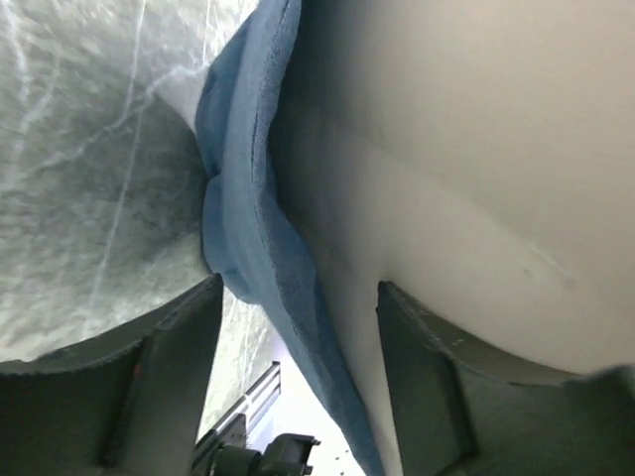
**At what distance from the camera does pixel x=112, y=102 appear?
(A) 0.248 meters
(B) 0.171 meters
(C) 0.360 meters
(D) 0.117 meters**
(C)

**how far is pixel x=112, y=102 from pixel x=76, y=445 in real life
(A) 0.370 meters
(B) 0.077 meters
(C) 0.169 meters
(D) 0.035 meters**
(A)

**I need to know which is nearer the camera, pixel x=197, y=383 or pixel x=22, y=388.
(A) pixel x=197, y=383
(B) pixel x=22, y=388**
(B)

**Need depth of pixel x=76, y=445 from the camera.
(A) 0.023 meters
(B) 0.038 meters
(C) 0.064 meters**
(C)

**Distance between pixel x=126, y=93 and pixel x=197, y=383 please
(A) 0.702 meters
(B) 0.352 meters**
(B)

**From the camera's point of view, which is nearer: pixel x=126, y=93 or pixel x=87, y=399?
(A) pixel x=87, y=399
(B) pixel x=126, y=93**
(A)

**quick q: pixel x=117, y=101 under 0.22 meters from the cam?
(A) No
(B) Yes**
(A)

